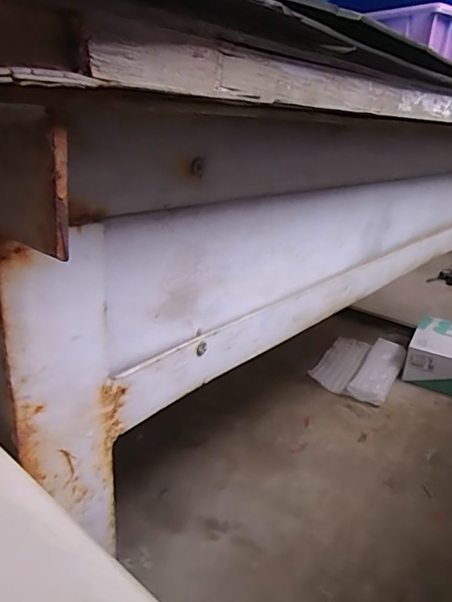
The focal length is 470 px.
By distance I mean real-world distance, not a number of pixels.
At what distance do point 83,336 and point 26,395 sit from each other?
34mm

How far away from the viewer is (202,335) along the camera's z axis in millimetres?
281

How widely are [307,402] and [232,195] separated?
1139mm

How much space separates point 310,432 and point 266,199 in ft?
3.39

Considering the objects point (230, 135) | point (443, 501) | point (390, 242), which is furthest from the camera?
point (443, 501)

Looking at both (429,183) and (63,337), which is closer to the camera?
(63,337)

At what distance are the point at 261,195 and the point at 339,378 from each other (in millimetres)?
1240

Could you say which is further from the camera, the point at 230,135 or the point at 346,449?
the point at 346,449

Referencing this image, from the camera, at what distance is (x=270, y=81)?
175 millimetres

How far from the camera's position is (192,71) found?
146 millimetres

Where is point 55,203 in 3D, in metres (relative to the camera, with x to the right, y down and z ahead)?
(-0.050, -0.029, 0.137)

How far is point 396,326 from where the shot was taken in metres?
1.84

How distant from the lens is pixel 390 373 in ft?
4.74

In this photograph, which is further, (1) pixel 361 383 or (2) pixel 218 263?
(1) pixel 361 383

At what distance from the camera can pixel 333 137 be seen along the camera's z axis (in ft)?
1.04

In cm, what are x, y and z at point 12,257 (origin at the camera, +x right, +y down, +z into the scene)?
(-8.0, -1.6, 17.4)

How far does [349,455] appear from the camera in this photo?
1.16 metres

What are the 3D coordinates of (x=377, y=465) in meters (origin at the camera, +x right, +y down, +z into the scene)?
(0.362, 0.394, 1.126)

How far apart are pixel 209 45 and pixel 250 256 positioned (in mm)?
163

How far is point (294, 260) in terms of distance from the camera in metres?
0.34

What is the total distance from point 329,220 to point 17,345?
10.08 inches

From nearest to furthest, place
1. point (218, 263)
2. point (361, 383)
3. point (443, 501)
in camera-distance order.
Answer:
point (218, 263)
point (443, 501)
point (361, 383)

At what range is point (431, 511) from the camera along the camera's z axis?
1.01 meters
